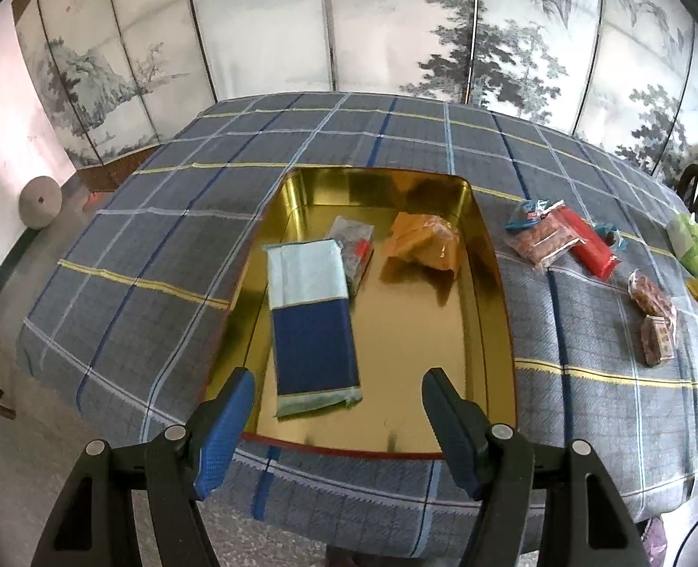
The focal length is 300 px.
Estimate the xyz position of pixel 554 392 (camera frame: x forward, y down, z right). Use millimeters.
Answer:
(179, 81, 159)

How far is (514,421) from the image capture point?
0.424ft

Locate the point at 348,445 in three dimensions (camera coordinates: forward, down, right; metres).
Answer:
(0.172, 0.103, 0.000)

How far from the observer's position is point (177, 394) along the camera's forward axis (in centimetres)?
19.1

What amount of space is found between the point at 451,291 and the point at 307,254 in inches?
4.78

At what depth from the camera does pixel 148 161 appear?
0.44 meters

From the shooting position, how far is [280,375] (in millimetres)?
185

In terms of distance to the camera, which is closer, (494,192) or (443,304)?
(443,304)

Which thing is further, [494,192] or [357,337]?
[494,192]

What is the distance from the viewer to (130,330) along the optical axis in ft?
0.74

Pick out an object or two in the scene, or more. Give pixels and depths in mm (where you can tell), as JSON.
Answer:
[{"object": "small clear packet", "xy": [352, 244]}, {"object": "painted folding screen", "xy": [340, 29]}, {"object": "gold tin tray", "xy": [491, 333], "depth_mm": 192}, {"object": "orange packet", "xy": [425, 242], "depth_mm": 235}]

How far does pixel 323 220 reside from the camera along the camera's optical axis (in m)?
0.29

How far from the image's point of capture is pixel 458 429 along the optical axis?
0.07m

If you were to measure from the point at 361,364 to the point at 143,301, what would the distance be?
0.22 m

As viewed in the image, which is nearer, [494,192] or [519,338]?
[519,338]

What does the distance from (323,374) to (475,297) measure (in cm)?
14.0

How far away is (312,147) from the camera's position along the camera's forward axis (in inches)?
15.73

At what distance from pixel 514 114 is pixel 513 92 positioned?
0.09m
